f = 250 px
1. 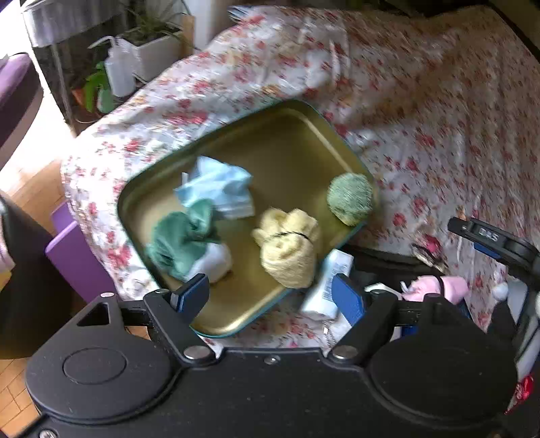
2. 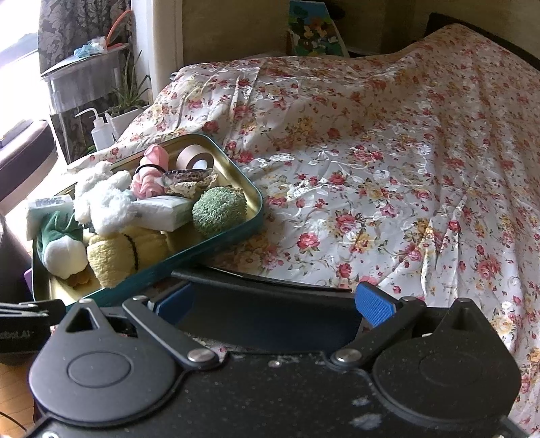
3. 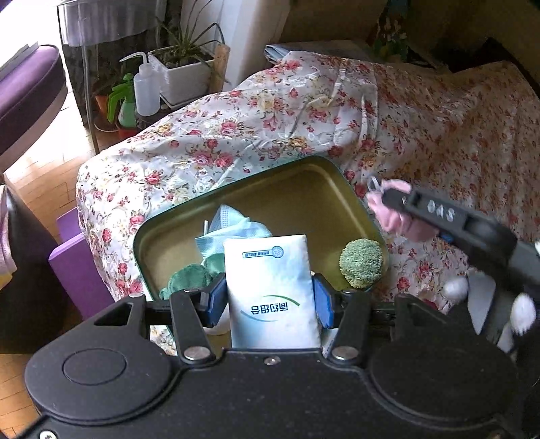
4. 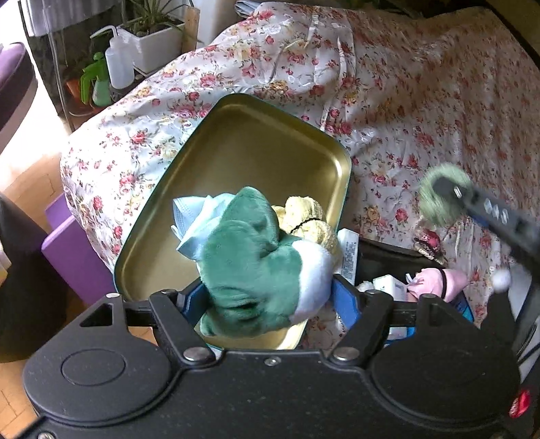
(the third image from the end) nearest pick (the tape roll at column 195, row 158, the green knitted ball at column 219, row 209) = green knitted ball
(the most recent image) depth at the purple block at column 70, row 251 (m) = 0.391
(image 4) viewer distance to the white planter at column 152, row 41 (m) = 0.395
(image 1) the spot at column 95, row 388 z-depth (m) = 0.037
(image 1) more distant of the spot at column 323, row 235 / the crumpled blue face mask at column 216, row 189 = spot at column 323, row 235
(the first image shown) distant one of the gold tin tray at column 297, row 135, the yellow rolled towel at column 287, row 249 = gold tin tray
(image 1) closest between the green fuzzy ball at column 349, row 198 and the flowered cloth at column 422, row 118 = green fuzzy ball
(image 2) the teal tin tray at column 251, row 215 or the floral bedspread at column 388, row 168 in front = teal tin tray
